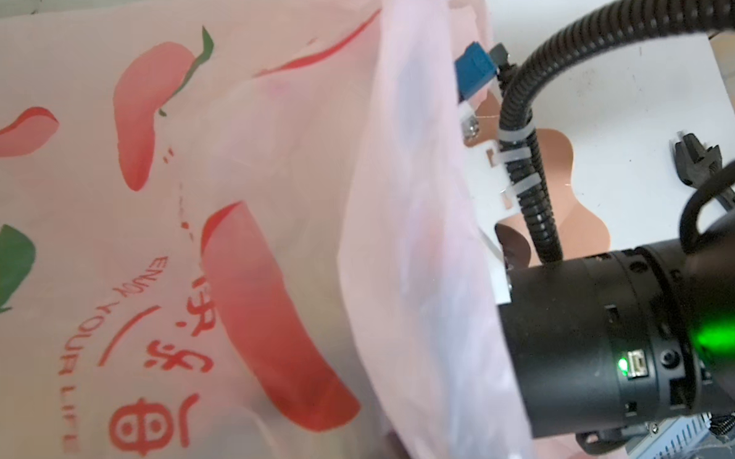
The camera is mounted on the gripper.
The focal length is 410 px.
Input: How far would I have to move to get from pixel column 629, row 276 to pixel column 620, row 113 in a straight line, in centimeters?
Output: 44.1 centimeters
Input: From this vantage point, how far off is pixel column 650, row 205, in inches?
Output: 18.2 inches
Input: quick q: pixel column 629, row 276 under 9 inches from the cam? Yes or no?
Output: Yes
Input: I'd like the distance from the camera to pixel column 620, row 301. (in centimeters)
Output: 12.3 centimeters
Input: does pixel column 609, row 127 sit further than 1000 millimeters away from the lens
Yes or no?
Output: No
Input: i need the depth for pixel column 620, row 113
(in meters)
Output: 0.468 meters
